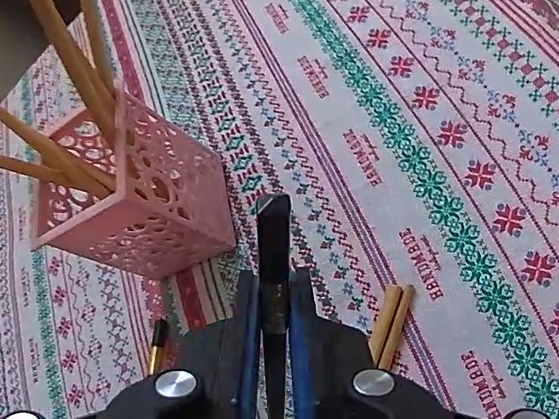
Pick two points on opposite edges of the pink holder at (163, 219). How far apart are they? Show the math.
Real size ≈ 9.5 cm
Edge pixels: (120, 269), (160, 116)
Size in the image = sqrt((160 - 120)^2 + (269 - 116)^2) = 158 px
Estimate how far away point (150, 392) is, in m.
0.07
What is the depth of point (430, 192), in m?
0.25
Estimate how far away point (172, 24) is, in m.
0.43
